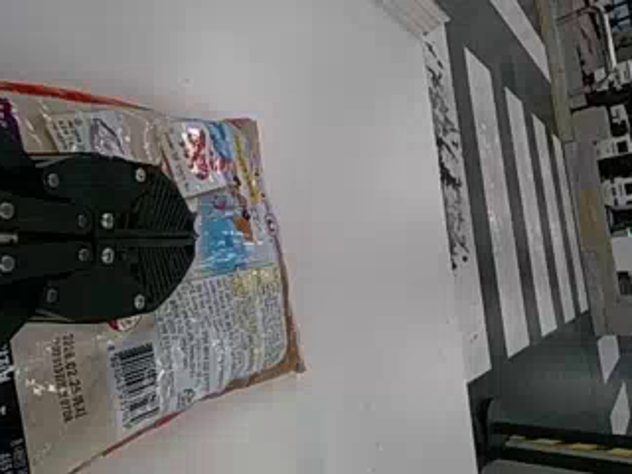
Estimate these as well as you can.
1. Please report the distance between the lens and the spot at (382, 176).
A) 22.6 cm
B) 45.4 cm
B) 45.4 cm
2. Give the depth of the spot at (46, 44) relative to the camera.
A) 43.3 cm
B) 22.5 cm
B) 22.5 cm
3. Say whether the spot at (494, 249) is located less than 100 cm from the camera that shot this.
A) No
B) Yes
A) No
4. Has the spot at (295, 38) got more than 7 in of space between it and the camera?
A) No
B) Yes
B) Yes
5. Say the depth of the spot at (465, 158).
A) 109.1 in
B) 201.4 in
A) 109.1 in
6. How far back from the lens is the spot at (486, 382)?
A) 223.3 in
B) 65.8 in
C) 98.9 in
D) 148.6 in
C) 98.9 in
